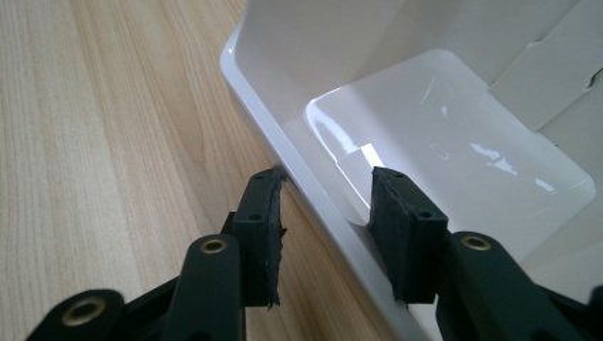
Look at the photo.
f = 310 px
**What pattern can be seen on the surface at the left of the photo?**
Wood grain

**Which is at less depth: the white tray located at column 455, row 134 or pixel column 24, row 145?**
pixel column 24, row 145

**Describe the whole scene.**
A dark two-fingered gripper reaches in from the bottom of the photo, with its fingers on either side of the rim of a white container. A glossy white piece with rounded corners lies inside the container. The container sits on a light wood-grain surface.

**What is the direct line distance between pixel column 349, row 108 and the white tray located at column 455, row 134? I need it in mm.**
64

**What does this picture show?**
It shows a dark gripper with its fingers around the edge of a white container that holds a shiny white piece, on a light wood-look surface.

